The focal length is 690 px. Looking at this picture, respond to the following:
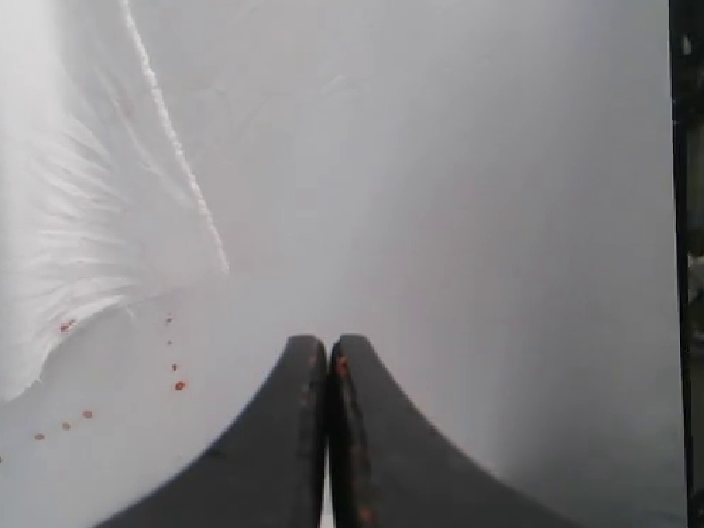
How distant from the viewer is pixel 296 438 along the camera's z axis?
83mm

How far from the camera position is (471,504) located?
0.07 meters

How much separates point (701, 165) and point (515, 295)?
11.396ft

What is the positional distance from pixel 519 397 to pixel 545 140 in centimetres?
24.1

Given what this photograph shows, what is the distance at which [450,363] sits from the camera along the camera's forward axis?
66.2cm

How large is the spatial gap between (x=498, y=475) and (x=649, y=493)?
135 millimetres

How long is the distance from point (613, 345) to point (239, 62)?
414 millimetres

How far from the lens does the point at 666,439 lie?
0.66 metres

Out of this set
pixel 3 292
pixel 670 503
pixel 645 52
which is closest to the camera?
pixel 3 292

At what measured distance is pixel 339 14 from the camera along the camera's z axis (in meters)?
0.57

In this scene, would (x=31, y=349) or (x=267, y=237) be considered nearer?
(x=31, y=349)

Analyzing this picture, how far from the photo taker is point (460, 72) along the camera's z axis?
0.60 meters

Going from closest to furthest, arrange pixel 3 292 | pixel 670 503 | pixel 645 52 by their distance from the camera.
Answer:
pixel 3 292 → pixel 645 52 → pixel 670 503

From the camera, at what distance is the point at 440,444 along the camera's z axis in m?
0.08

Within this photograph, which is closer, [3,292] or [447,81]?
[3,292]

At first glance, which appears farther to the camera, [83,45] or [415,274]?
[415,274]

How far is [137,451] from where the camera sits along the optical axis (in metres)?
0.64

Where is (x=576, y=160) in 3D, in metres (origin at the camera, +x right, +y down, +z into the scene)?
(0.194, -0.090, 0.611)

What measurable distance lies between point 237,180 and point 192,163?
0.134ft

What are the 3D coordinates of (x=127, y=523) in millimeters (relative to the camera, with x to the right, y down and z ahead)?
(-20, 23, 63)

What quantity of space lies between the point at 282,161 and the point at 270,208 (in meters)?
0.04

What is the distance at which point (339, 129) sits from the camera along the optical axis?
597mm

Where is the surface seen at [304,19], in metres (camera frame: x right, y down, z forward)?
(-0.040, -0.205, 0.571)
